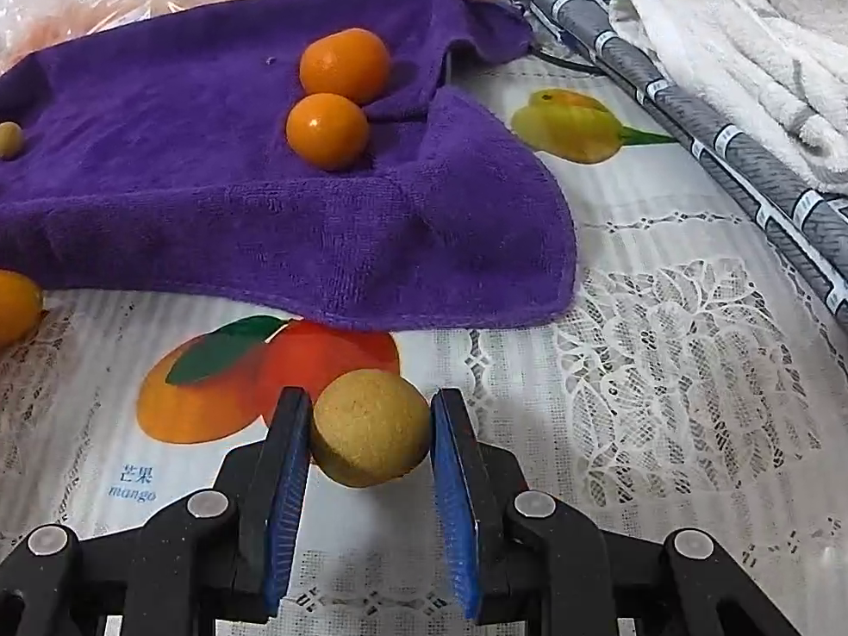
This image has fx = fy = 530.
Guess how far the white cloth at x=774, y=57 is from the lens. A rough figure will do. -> 6 inches.
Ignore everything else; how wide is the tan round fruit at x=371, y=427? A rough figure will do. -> 1 inch.
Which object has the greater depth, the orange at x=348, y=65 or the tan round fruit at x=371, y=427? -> The orange.
